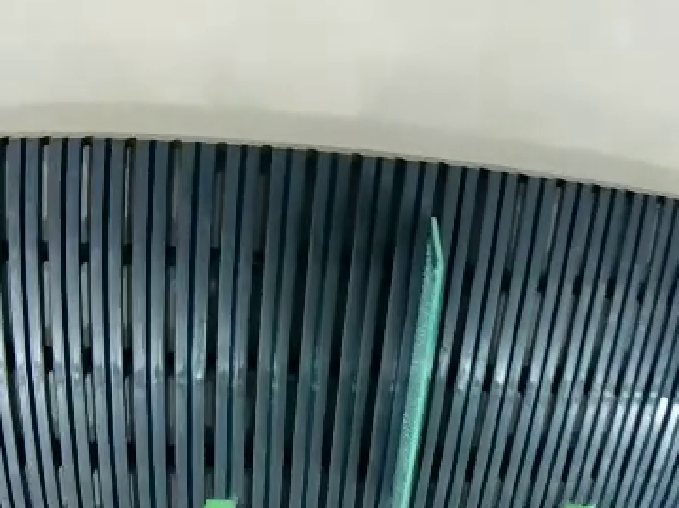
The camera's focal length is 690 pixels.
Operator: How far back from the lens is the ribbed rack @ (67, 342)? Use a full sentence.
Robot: The range from the camera to the ribbed rack @ (67, 342) is 242 mm.
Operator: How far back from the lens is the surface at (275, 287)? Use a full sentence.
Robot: The range from the camera to the surface at (275, 287) is 246 mm.
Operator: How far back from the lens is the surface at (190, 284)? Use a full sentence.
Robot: The range from the camera to the surface at (190, 284) is 243 mm.
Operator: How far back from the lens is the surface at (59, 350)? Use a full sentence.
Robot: The range from the camera to the surface at (59, 350) is 239 mm.
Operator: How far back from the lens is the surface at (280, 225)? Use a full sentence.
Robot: The range from the camera to the surface at (280, 225) is 241 mm.
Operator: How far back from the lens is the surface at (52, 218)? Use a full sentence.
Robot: The range from the camera to the surface at (52, 218) is 228 mm.
